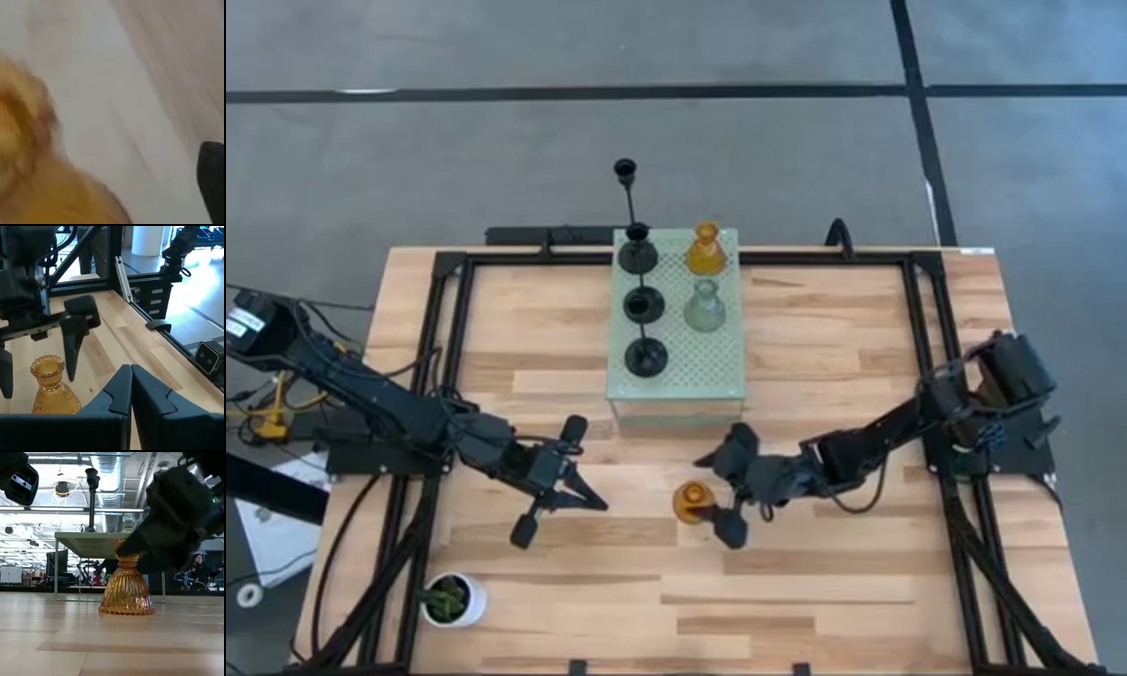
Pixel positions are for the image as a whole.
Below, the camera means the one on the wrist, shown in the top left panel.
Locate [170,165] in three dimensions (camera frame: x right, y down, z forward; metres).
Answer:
(0.020, 0.020, 0.173)

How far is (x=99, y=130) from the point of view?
0.182m

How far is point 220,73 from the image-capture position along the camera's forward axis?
0.639 ft

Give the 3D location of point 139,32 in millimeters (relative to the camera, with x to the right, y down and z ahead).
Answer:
(12, -37, 210)

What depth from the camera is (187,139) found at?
0.179 meters

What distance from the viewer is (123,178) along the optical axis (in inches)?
6.73

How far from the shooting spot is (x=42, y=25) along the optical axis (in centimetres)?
21.6

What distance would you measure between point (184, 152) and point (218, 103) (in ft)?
0.086

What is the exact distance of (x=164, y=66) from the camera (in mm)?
199

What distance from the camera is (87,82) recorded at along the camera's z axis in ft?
0.642

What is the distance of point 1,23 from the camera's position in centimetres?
21.9

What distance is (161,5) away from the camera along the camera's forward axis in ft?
0.714

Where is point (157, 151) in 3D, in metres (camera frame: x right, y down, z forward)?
(0.016, 0.015, 0.177)
